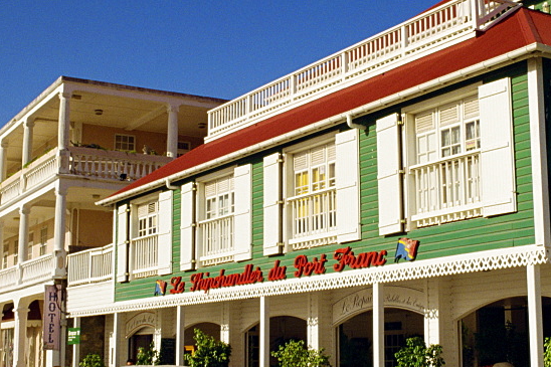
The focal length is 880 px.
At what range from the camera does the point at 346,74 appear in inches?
835

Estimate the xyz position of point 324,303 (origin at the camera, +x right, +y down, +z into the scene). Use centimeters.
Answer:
(110, 270, 1971)

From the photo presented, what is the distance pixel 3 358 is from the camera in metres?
41.4

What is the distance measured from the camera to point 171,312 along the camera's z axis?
84.1 ft

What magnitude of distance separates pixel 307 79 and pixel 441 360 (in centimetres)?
920

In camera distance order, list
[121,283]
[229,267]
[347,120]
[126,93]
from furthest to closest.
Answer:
[126,93]
[121,283]
[229,267]
[347,120]

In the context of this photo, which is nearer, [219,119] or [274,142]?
[274,142]

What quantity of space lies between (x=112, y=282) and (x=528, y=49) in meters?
16.9

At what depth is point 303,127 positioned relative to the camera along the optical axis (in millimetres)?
18824

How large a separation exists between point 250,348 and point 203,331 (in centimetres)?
373

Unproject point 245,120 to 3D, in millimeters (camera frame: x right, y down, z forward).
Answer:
(-847, -1812, 25124)

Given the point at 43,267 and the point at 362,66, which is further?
the point at 43,267

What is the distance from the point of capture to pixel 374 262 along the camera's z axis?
16840mm

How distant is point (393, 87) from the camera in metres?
17.0

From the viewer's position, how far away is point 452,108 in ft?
51.9

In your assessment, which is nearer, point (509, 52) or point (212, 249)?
point (509, 52)

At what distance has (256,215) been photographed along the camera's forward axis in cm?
2060

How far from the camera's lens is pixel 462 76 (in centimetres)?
1503

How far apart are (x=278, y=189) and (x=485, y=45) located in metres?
6.04

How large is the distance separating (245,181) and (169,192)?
404 centimetres

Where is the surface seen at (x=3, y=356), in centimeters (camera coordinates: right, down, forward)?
(-1280, 815, 4145)

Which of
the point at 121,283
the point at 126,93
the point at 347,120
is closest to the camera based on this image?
the point at 347,120

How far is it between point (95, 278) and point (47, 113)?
30.4 feet
